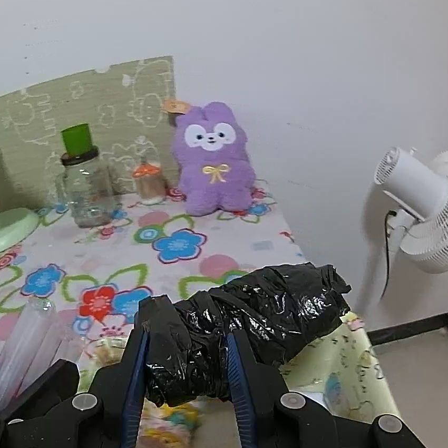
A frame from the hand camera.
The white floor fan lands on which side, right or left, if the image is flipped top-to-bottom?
Right
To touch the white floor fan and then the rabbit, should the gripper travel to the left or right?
Left
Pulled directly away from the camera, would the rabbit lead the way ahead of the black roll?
Yes
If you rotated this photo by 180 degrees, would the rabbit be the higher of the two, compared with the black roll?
No
